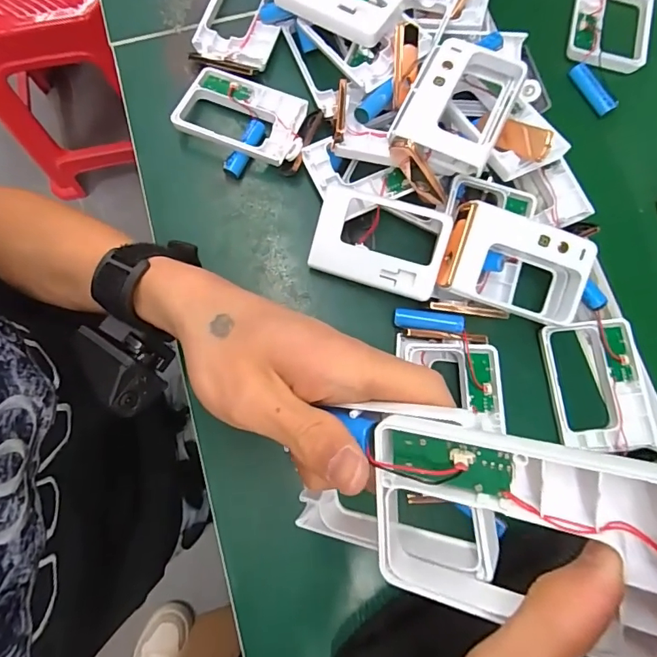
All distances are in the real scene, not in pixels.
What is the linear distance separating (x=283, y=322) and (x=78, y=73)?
1.227 m

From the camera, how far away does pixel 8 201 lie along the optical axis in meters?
0.305

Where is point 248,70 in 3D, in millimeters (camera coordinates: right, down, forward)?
(-68, -222, 373)

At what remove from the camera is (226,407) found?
200 millimetres

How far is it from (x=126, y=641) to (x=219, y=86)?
103.8 centimetres

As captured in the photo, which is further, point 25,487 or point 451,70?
point 451,70

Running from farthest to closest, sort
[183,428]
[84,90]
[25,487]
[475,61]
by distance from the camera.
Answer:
[84,90] > [183,428] > [475,61] > [25,487]

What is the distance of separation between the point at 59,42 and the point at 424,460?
863mm

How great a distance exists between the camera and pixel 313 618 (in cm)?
35.9

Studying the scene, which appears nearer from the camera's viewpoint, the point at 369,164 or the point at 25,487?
the point at 25,487

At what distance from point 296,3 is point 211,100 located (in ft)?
0.335

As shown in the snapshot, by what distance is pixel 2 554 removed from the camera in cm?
24.4

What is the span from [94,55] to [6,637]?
2.654ft

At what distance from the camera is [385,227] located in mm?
373

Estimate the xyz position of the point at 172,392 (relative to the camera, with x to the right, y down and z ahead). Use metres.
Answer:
(-0.170, 0.064, 0.517)

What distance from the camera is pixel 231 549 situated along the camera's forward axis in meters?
0.362

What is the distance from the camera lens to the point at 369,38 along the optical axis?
33.0 centimetres

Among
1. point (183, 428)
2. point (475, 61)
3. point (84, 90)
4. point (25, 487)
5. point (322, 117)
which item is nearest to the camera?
point (25, 487)

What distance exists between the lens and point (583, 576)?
0.518ft

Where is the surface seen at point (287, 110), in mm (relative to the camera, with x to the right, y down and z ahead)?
(-35, -183, 369)

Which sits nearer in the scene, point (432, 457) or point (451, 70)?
point (432, 457)

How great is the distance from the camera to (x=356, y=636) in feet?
1.130

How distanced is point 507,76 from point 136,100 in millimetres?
306
